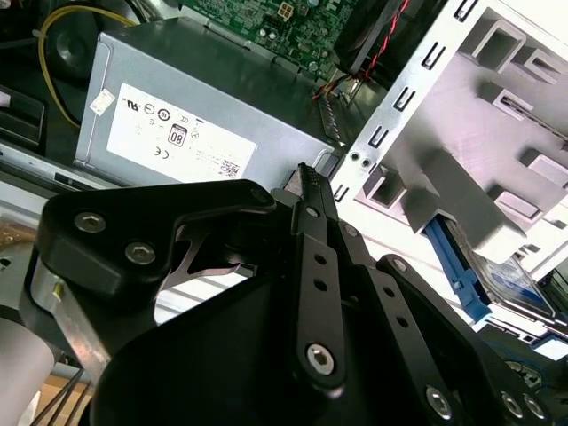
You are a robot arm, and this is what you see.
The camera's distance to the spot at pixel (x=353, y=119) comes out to 25.7 centimeters.
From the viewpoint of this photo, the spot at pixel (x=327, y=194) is 14.5 centimeters away.
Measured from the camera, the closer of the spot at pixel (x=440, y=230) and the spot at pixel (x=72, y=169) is the spot at pixel (x=72, y=169).
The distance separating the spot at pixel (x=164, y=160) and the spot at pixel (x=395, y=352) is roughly 17.3 centimeters.
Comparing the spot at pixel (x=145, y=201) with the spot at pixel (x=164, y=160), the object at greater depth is the spot at pixel (x=164, y=160).
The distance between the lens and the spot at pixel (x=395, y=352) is 7.2 centimeters.
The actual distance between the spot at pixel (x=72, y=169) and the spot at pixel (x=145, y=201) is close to 14.6 centimeters.
